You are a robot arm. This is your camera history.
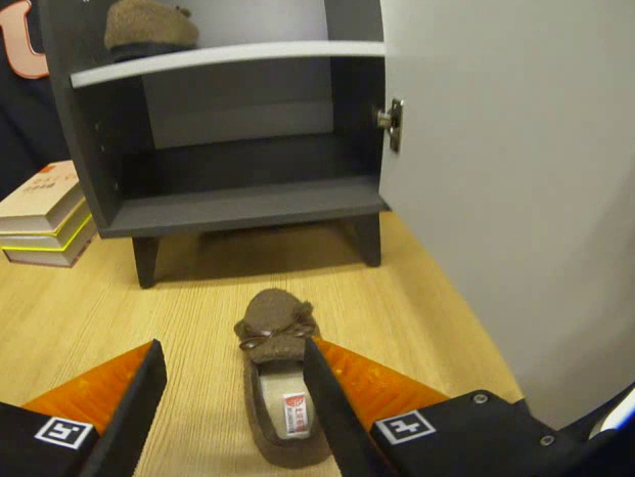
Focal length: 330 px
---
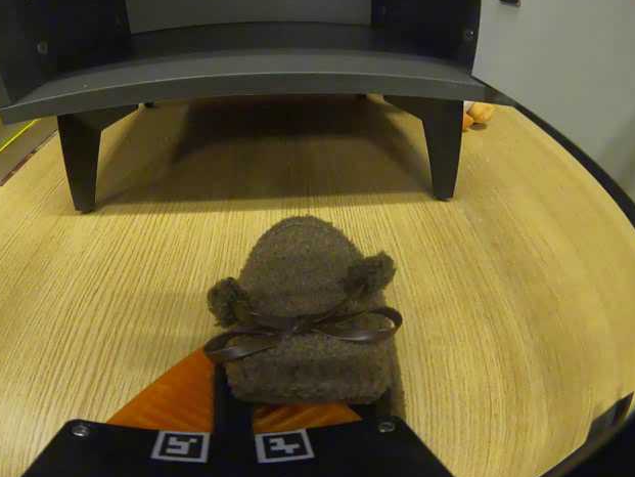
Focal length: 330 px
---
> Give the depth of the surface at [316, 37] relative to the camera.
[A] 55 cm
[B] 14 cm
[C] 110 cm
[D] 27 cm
[D]
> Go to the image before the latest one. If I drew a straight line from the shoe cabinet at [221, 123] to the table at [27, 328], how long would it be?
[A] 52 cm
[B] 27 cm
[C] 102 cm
[A]
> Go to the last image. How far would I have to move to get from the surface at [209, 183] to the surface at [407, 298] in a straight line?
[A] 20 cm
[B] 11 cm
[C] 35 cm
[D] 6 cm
[A]
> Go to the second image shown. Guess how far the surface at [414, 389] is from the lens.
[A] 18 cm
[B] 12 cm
[A]
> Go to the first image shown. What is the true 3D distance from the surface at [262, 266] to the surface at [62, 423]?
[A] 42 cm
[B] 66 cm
[A]
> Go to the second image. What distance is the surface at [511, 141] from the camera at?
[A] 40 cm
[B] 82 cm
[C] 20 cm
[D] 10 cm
[A]
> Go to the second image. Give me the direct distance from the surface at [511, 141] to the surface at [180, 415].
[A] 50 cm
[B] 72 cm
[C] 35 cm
[A]
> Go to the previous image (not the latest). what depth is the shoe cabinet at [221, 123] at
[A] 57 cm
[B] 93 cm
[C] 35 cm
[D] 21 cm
[A]
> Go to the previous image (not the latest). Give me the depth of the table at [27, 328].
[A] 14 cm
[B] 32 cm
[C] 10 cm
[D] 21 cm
[B]
